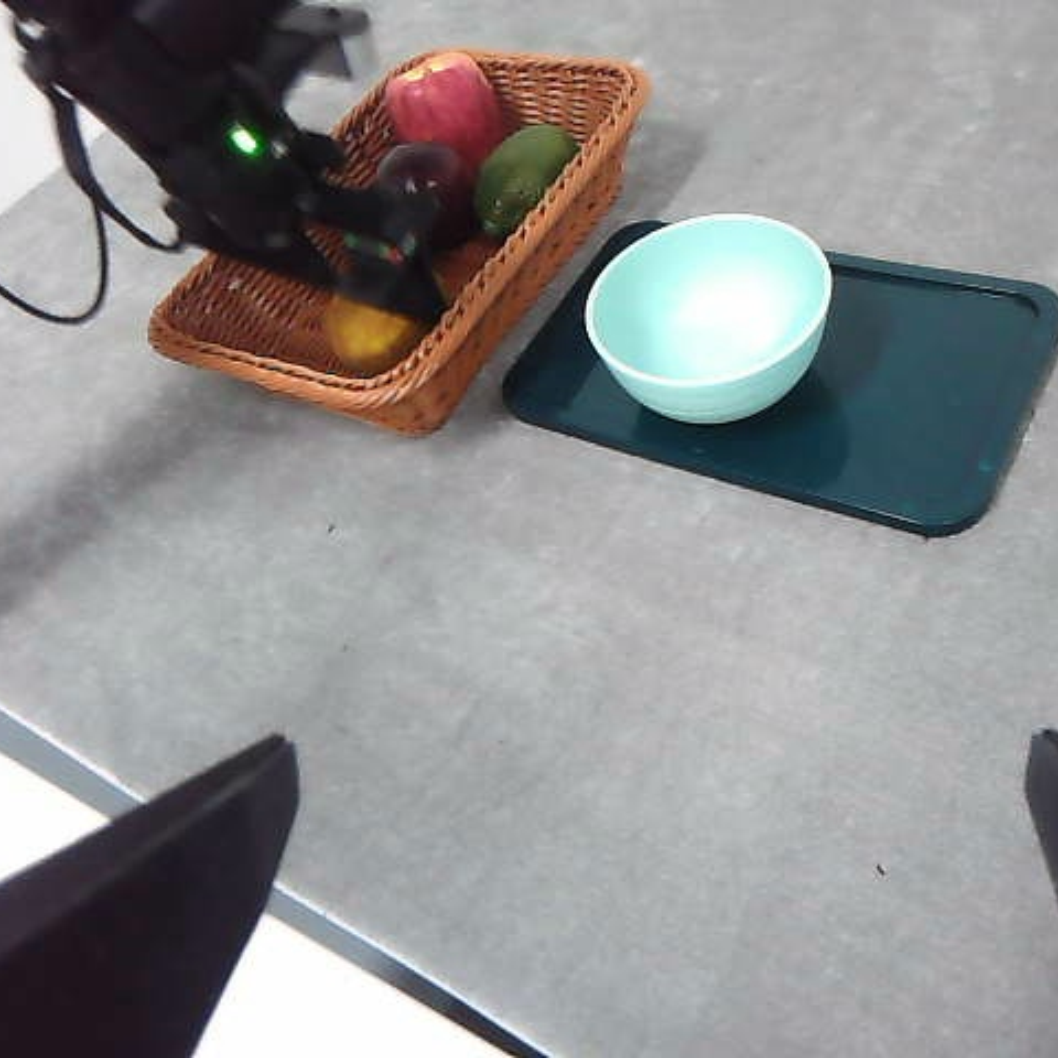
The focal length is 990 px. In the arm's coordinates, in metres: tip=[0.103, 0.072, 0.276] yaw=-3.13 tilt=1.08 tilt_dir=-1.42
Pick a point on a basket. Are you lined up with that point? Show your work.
Basket: pixel (413, 371)
Going straight down, the gripper lands: below the picture
Gap right in the picture ≈ -0.171 m
Gap up in the picture ≈ 0.311 m
Picture right, in the arm's axes = (cos(yaw), sin(yaw)) = (cos(-3.13), sin(-3.13)) = (-1.000, -0.012)
Picture up, in the arm's axes = (-sin(yaw), cos(yaw)) = (0.012, -1.000)
Move = gap right · picture right + gap up · picture up = -0.171 · (-1.000, -0.012) + 0.311 · (0.012, -1.000) = (0.175, -0.309) m
Goal = tip + move = (0.103, 0.072) + (0.175, -0.309) = (0.278, -0.237) m
Distance to move = √(0.175² + (-0.309)²) = 0.355 m
Lined up (within 0.02 m)? 0.355 ≥ 0.02, so no
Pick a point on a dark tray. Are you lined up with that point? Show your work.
Dark tray: pixel (931, 397)
Going straight down, the gripper lands: below the picture
Gap right in the picture ≈ 0.073 m
Gap up in the picture ≈ 0.302 m
Picture right, in the arm's axes = (cos(yaw), sin(yaw)) = (cos(-3.13), sin(-3.13)) = (-1.000, -0.012)
Picture up, in the arm's axes = (-sin(yaw), cos(yaw)) = (0.012, -1.000)
Move = gap right · picture right + gap up · picture up = 0.073 · (-1.000, -0.012) + 0.302 · (0.012, -1.000) = (-0.069, -0.303) m
Goal = tip + move = (0.103, 0.072) + (-0.069, -0.303) = (0.034, -0.231) m
Distance to move = √((-0.069)² + (-0.303)²) = 0.311 m
Lined up (within 0.02 m)? 0.311 ≥ 0.02, so no
